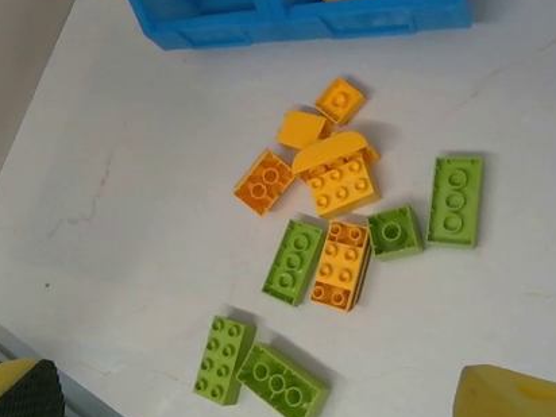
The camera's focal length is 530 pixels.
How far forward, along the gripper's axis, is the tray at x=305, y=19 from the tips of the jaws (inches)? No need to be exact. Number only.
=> 15
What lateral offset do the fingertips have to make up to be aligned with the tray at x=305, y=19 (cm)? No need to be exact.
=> 4 to the right
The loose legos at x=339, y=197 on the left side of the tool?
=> no
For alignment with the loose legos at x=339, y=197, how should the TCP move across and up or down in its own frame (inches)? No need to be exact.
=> 3 to the right / 4 down
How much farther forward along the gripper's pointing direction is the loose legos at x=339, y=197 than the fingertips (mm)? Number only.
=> 292
